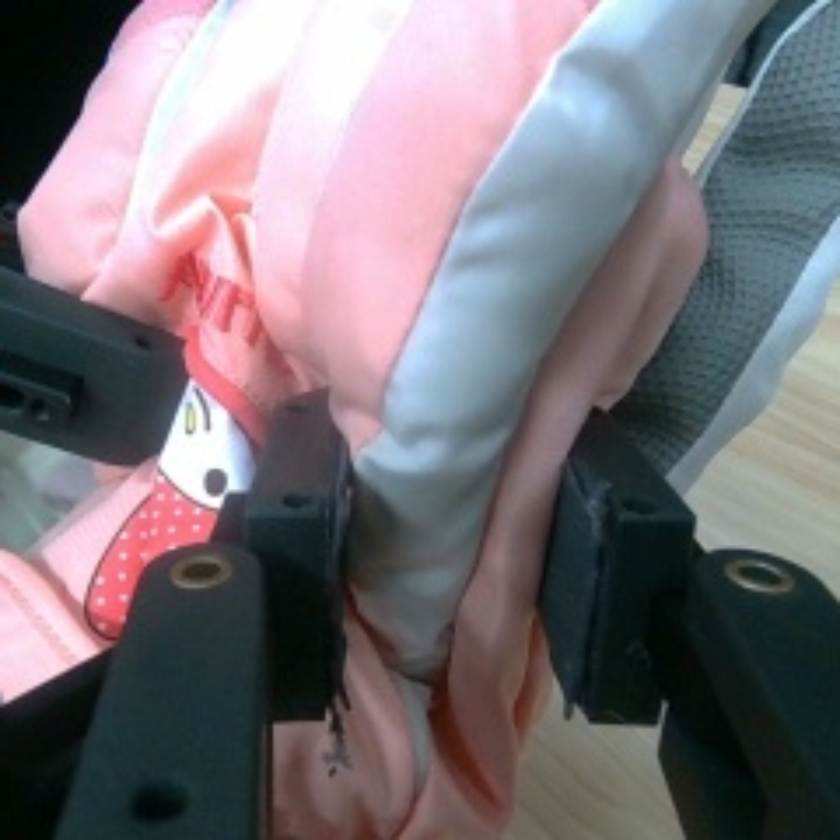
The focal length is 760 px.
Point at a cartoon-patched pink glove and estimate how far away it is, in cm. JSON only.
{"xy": [369, 190], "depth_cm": 7.3}
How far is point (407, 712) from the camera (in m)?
0.09
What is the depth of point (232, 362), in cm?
9.0
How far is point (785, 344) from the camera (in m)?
0.10
